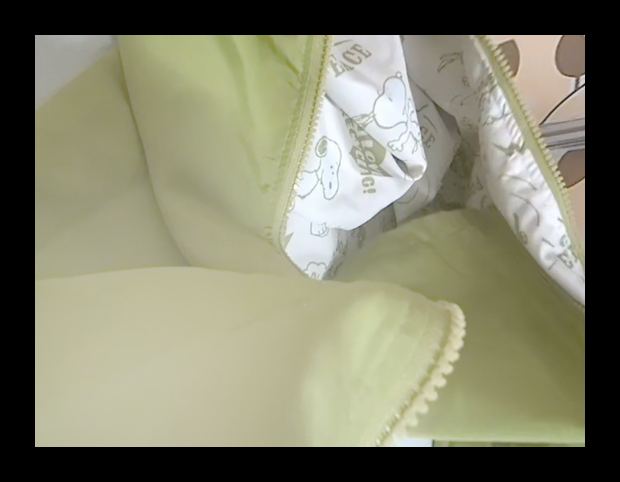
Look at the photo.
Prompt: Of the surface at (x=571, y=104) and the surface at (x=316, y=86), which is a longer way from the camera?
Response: the surface at (x=571, y=104)

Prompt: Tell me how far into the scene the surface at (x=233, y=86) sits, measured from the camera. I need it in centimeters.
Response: 26.2 centimeters

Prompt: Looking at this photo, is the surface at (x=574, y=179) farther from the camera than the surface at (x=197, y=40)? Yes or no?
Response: yes

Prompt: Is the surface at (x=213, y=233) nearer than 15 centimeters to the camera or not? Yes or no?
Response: no

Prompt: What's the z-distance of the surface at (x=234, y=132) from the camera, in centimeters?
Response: 25.9 centimeters

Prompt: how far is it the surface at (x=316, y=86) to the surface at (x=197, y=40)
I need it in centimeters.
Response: 6.3 centimeters

